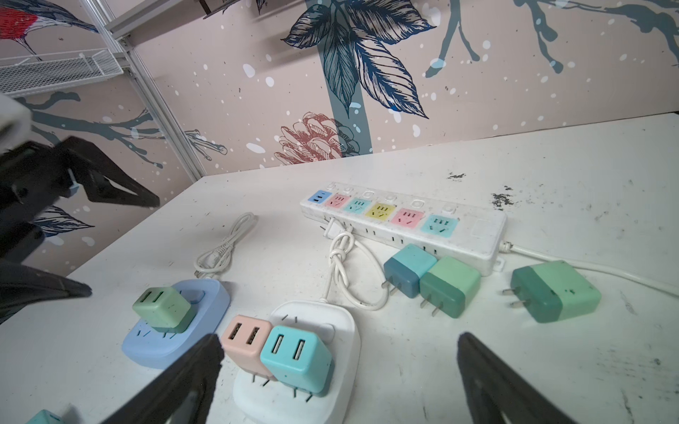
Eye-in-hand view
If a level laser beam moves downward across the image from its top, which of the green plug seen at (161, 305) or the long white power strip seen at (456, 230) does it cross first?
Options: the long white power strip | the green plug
the long white power strip

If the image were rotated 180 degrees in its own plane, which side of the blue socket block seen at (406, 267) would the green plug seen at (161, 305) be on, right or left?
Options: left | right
right

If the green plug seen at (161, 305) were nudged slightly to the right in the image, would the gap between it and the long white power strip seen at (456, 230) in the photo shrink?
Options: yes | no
yes

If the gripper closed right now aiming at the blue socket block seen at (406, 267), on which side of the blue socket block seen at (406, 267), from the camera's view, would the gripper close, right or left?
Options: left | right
left

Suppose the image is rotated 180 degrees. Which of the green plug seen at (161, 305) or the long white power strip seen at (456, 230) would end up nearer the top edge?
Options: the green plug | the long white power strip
the green plug

